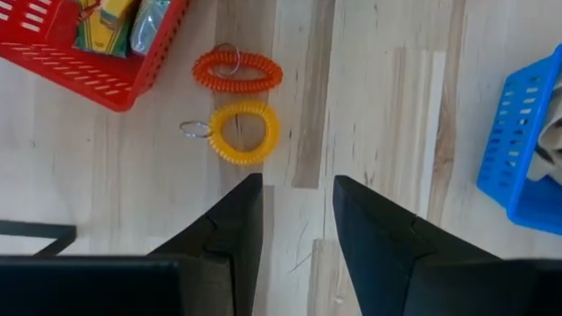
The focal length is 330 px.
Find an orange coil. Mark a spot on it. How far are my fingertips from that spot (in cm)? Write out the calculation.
Where the fingertips would meet: at (298, 194), depth ≈ 11.0 cm
Orange coil: at (218, 58), depth ≈ 23.7 cm
Forward = object depth - fingertip depth = 23.7 - 11.0 = 12.7 cm
Right of the fingertips ≈ -4.7 cm
Down from the fingertips ≈ -7.7 cm
Straight-line distance = √(forward² + right² + down²) = √(12.7² + (-4.7)² + (-7.7)²) = 15.6 cm
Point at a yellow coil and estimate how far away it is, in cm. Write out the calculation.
Position in the image: (249, 106)
Opposite edges: (211, 132), (278, 132)
Span in pixels = 278 - 211 = 67 px
Physical span ≈ 5.1 cm
Depth = focal length · physical span / span in pixels = 330 · 5.1 / 67 = 25.1 cm
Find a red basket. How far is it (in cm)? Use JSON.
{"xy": [15, 19], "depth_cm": 21.5}
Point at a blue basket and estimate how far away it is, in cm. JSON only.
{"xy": [503, 177], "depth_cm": 21.4}
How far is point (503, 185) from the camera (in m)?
0.213
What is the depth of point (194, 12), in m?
0.242
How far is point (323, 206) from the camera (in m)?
0.256
